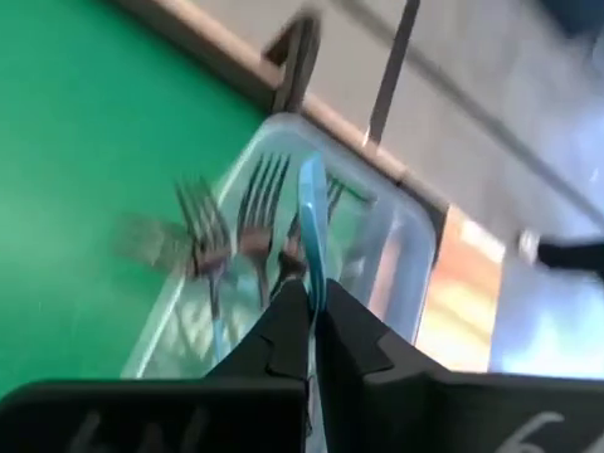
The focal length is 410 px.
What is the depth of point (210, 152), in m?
0.300
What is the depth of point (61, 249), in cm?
23.7
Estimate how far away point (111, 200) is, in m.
0.257
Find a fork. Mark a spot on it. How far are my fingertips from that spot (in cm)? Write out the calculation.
Where the fingertips would meet: at (307, 299), depth ≈ 10.9 cm
Fork: at (262, 194), depth ≈ 25.1 cm
Forward = object depth - fingertip depth = 25.1 - 10.9 = 14.2 cm
Right of the fingertips ≈ -1.4 cm
Down from the fingertips ≈ -4.0 cm
Straight-line distance = √(forward² + right² + down²) = √(14.2² + (-1.4)² + (-4.0)²) = 14.8 cm
